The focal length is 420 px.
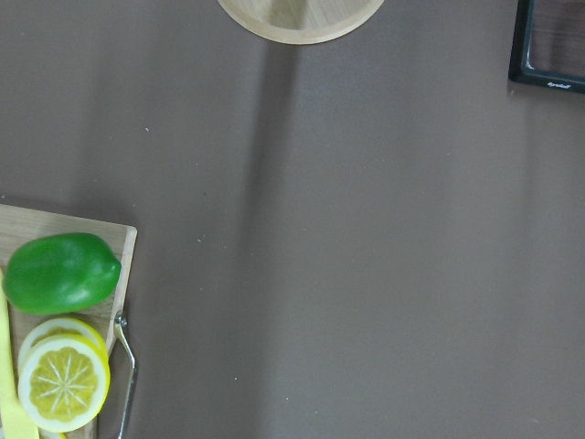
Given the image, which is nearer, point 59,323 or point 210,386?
point 59,323

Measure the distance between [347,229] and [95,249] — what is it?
0.559ft

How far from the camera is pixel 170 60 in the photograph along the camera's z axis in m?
0.32

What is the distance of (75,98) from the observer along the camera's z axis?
0.32 m

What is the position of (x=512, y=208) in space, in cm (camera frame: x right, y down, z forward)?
(16.2, -0.7, 31.3)

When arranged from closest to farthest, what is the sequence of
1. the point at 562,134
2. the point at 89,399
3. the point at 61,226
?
the point at 89,399, the point at 61,226, the point at 562,134

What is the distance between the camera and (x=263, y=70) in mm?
322

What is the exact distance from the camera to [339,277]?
309 mm

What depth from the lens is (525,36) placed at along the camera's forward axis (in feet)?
1.03

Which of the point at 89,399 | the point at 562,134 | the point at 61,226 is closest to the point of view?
the point at 89,399

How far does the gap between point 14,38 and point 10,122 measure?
0.07 metres

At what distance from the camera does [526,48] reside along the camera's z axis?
31.3 cm

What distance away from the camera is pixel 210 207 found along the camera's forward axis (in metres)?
0.31

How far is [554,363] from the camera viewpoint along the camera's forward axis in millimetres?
304

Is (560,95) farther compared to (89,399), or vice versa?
(560,95)

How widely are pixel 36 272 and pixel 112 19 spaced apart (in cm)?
20.1

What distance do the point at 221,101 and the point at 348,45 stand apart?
0.11 m

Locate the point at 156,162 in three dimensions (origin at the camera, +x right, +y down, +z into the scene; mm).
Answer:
(-102, -42, 316)

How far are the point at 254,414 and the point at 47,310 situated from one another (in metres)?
0.15

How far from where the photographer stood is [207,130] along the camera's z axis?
31.8cm

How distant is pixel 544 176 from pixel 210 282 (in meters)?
0.26

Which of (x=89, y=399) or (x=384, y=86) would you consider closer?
(x=89, y=399)

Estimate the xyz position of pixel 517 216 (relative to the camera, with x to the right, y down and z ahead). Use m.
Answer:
(0.166, -0.001, 0.313)
